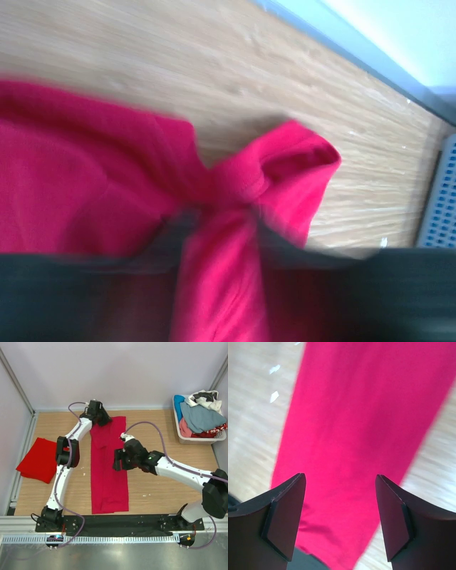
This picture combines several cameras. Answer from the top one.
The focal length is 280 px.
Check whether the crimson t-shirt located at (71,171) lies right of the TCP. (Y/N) N
